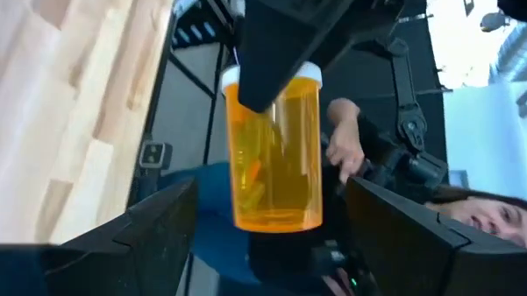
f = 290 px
Query: How far should I advance the hand so its fingertips are level with the white cap near (309, 71)?
[A] 2.4 cm [B] 4.6 cm
Result: B
Query: Relative to my fingertips, how far to the side is the wood board near (68, 34)?
[A] 26.7 cm to the right [B] 26.7 cm to the left
Result: B
Query: Which direction and how far sideways to align the fingertips with the white cap near (309, 71), in centimetres?
Result: 1.8 cm to the right
